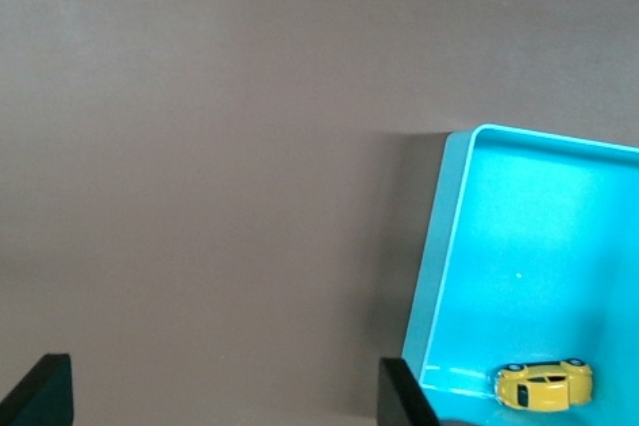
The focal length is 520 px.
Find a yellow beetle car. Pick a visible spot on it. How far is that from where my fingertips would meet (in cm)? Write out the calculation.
Where the fingertips would meet: at (229, 369), depth ≈ 16.4 cm
Yellow beetle car: at (543, 384), depth ≈ 57.3 cm
Forward = object depth - fingertip depth = 57.3 - 16.4 = 40.9 cm
Right of the fingertips ≈ 32.0 cm
Down from the fingertips ≈ 16.7 cm
Distance = √(forward² + right² + down²) = √(40.9² + 32.0² + 16.7²) = 54.5 cm
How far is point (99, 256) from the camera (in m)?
0.60
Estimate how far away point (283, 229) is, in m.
0.59
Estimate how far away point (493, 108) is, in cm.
56.9
